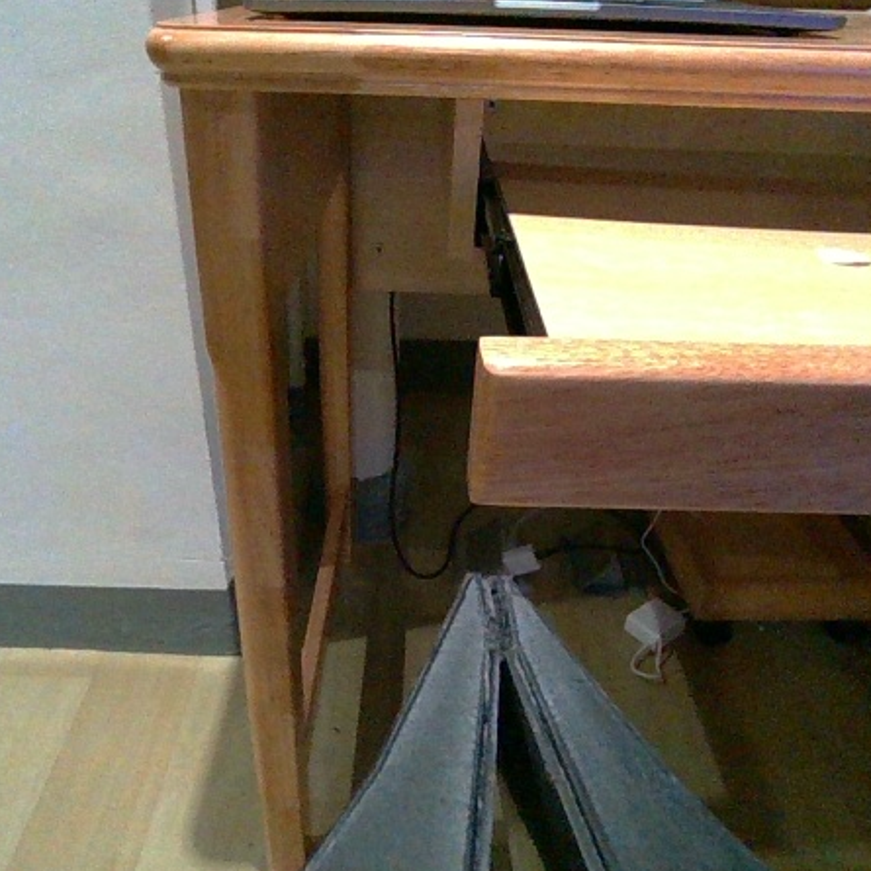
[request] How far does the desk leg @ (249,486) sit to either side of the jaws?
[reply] 11.4 centimetres left
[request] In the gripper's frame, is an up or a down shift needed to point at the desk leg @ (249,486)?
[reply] down
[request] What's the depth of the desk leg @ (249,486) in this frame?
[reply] 50.4 centimetres
